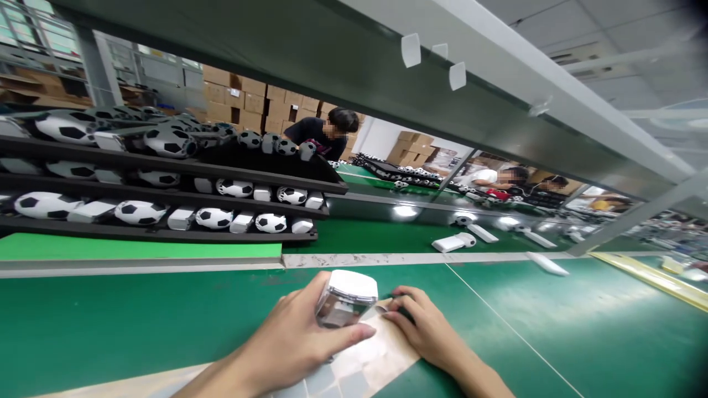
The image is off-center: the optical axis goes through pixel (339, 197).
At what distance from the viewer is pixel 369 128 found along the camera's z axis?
19.019ft

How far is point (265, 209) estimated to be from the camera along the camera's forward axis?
0.336 meters

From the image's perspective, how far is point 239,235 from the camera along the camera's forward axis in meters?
0.333

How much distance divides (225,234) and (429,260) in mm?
497

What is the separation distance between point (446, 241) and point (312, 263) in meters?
0.437

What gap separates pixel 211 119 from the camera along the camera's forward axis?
4.167 metres

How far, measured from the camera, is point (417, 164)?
6082 mm

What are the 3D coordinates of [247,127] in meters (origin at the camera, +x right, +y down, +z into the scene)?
(-2.199, -2.221, 4.084)

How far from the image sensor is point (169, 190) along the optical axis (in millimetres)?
303

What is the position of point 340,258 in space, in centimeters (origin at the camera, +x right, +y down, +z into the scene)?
(0.1, 18.2, 39.1)

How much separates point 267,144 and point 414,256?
0.585m

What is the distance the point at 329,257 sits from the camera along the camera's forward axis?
0.386 meters

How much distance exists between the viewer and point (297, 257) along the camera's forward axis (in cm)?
36.5

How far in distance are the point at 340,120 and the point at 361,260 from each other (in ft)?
3.540

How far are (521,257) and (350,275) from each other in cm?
80.7

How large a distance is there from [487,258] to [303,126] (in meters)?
1.372

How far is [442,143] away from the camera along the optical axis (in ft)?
20.668

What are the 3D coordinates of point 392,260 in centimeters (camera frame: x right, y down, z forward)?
(13.1, 20.7, 42.5)
